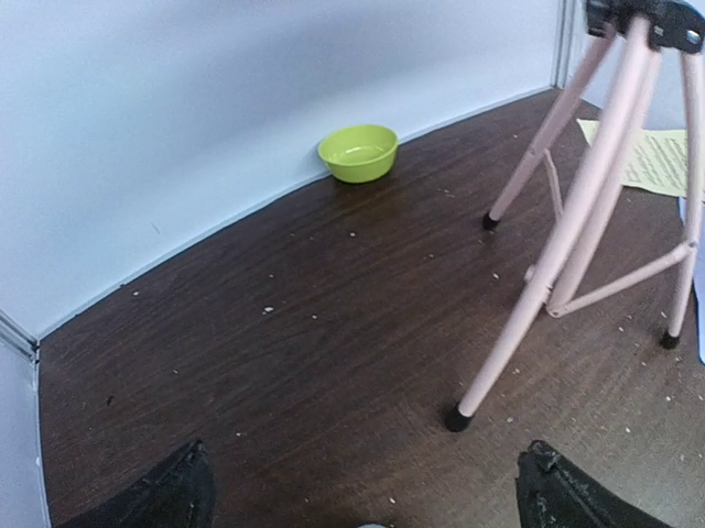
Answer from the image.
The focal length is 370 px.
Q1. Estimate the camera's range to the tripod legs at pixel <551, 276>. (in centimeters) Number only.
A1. 19.4

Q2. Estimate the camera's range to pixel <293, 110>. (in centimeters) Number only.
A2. 48.5

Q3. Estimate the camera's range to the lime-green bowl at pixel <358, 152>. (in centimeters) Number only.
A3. 54.3

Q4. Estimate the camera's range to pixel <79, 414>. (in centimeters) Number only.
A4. 33.7

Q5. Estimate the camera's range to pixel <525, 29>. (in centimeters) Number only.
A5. 57.7

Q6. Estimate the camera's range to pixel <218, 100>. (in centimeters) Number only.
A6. 41.9

